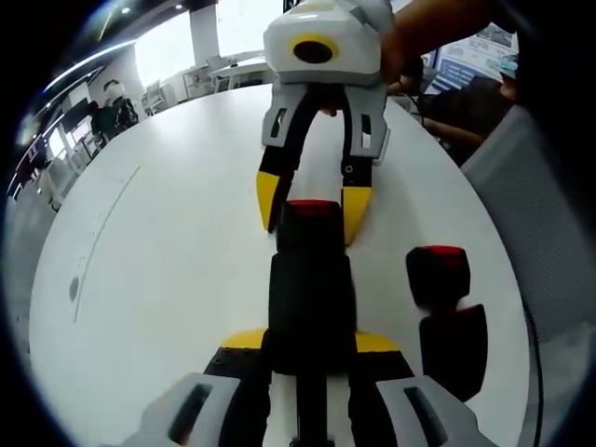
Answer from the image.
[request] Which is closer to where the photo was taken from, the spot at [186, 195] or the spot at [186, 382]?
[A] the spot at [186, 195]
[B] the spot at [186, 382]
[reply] B
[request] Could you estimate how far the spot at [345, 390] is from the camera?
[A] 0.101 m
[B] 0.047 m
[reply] A
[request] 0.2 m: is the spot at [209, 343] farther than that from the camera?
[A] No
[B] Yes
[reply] A
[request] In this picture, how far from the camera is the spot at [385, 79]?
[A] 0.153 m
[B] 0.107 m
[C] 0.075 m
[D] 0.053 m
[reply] B
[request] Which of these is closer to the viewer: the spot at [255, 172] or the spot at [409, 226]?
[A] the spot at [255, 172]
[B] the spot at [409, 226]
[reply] B
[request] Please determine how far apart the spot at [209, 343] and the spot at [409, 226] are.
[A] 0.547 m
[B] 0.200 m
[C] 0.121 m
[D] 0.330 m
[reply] B
